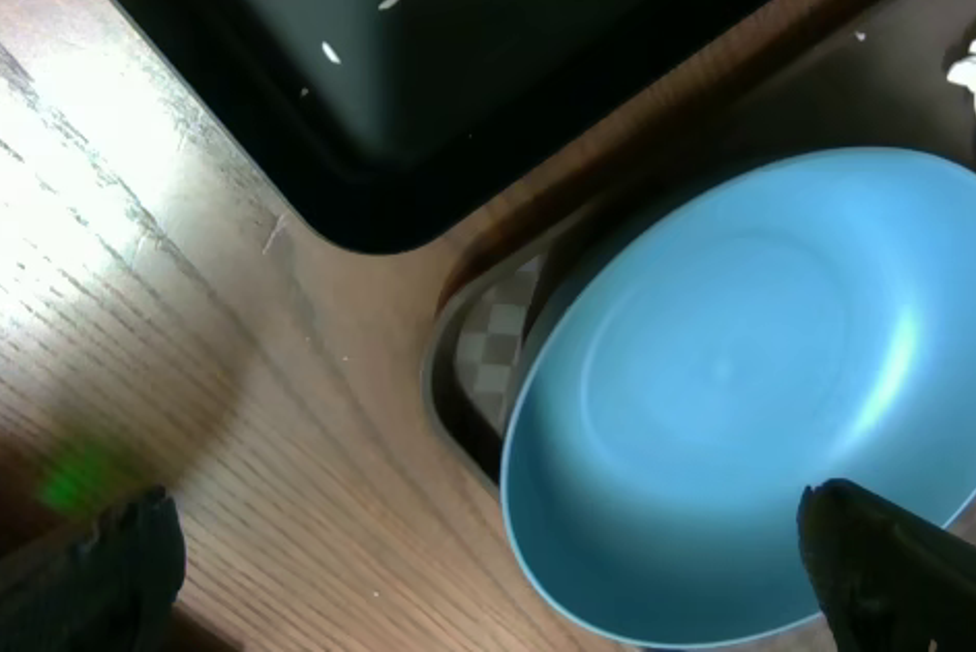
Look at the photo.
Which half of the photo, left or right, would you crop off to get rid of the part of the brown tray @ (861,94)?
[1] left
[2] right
2
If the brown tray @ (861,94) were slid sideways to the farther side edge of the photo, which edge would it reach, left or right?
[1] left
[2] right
1
